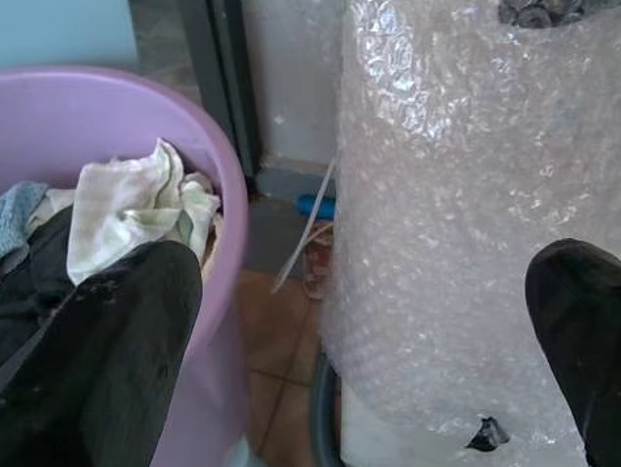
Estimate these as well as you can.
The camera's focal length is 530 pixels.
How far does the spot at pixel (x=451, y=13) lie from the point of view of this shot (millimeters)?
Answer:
approx. 161 millimeters
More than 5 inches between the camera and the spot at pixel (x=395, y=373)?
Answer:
yes
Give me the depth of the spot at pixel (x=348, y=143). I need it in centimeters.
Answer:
approx. 22.9 centimeters
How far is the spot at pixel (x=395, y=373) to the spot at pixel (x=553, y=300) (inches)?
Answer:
approx. 8.5 inches
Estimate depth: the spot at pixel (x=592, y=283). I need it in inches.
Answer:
approx. 3.1 inches
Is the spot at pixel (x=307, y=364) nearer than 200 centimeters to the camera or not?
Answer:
yes
